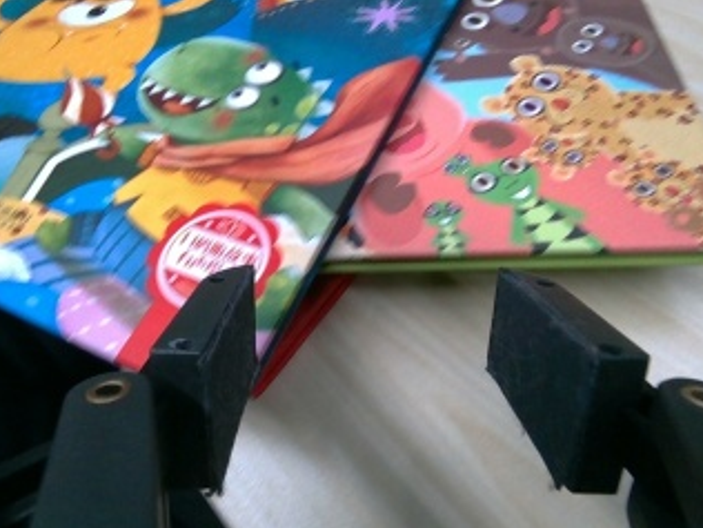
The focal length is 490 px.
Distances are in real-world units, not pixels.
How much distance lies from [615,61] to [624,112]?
0.02m

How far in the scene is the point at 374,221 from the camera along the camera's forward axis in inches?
5.45

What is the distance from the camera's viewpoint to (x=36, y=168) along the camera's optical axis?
14.7 centimetres

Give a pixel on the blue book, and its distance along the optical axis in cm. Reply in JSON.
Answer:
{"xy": [132, 112], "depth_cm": 16.2}

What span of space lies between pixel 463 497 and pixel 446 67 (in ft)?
0.45

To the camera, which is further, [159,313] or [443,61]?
[443,61]

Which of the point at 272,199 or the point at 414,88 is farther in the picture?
the point at 414,88

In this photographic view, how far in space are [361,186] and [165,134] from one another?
6.6 centimetres

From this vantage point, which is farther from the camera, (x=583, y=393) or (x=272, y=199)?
(x=272, y=199)

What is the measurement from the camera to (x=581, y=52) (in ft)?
0.55

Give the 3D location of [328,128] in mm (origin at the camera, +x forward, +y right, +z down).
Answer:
(151, -7, -42)

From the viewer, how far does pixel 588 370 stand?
68 millimetres

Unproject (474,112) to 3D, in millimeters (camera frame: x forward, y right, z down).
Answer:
(157, 39, -48)

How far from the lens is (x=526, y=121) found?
152 millimetres

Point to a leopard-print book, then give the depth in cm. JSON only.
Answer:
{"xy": [548, 165], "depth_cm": 14.3}

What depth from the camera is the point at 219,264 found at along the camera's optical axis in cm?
11.0

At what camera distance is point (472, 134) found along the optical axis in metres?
0.15

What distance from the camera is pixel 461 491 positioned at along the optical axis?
12.8cm

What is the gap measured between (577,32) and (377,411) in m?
0.15
